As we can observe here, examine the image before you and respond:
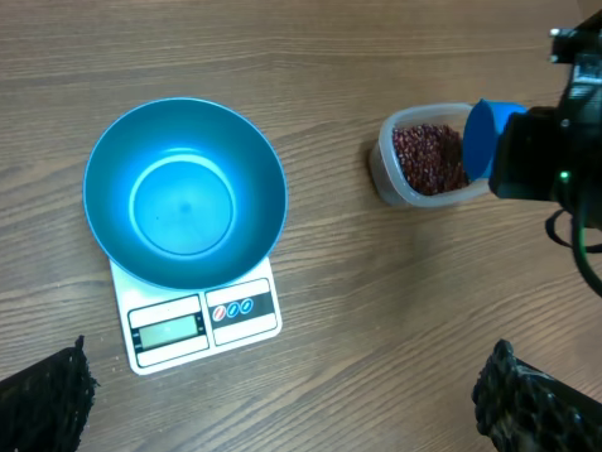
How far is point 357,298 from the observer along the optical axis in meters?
0.486

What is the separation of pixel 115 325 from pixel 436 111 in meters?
0.429

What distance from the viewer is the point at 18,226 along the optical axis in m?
0.376

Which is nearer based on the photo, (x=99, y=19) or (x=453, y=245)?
(x=99, y=19)

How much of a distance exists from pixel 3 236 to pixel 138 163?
141 mm

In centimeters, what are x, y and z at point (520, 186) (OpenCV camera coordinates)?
(16.6, -3.0, 31.2)

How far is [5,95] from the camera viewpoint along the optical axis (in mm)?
395

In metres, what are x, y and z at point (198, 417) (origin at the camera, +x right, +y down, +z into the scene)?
(-0.100, 0.187, 0.397)

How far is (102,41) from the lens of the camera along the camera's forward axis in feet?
1.443

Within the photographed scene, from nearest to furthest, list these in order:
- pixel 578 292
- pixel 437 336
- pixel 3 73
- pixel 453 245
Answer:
pixel 3 73 → pixel 437 336 → pixel 453 245 → pixel 578 292

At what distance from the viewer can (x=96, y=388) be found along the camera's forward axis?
37.2cm

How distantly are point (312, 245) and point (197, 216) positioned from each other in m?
0.142

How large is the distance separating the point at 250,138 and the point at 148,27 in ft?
0.691

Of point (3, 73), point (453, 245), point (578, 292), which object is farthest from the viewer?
point (578, 292)

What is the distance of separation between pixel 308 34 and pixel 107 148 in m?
0.325

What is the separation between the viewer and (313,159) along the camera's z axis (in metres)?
0.502

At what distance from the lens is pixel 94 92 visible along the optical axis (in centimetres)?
42.5

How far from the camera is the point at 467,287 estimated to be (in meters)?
0.547

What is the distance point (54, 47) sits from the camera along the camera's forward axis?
1.379ft

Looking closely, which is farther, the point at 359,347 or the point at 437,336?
the point at 437,336

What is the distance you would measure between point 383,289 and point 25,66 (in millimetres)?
457

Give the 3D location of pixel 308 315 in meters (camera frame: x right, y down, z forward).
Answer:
(0.008, 0.100, 0.460)
